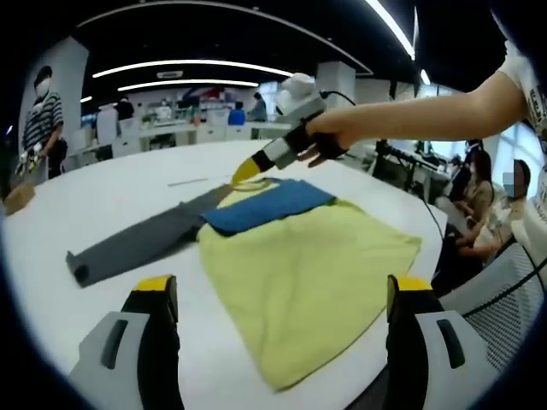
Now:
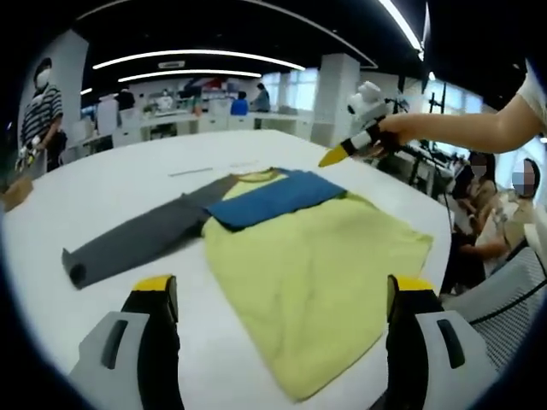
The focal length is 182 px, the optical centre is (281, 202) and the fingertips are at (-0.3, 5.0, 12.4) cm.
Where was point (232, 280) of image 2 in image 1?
[225, 282]
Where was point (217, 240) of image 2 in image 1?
[211, 244]
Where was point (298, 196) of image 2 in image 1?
[289, 204]
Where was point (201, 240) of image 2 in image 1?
[196, 244]
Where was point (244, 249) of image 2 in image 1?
[236, 253]
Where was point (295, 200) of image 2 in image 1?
[285, 207]
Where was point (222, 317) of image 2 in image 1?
[215, 314]
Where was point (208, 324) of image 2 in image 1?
[202, 320]
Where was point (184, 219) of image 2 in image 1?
[181, 225]
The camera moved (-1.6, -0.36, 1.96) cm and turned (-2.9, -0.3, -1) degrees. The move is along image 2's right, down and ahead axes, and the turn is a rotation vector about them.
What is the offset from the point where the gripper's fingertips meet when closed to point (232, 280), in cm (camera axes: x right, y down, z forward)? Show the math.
Match in image 1: (225, 282)
Lens distortion: too large to triangulate
Depth ~ 19.1 cm
Right of the camera ~ -5.6 cm
Down from the camera ~ 9.1 cm
From the fingertips = (right, down, depth) - fingertips = (-5.6, 9.1, 19.1) - (-0.3, 5.0, 12.4) = (-5.3, 4.1, 6.7) cm
Is that point where the fingertips would close? no
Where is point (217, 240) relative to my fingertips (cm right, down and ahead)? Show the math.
Match in image 1: (211, 244)
Lens distortion: small
With the camera's turn undone = (211, 244) rotated by (2.9, 0.3, 1) degrees = (212, 233)
Shift in y = 233 - 240 = -7 px, too small to triangulate
Depth ~ 24.5 cm
Right of the camera ~ -9.1 cm
Down from the camera ~ 5.5 cm
From the fingertips = (right, down, depth) - fingertips = (-9.1, 5.5, 24.5) - (-0.3, 5.0, 12.4) = (-8.8, 0.5, 12.1) cm
Is that point where the fingertips would close? no
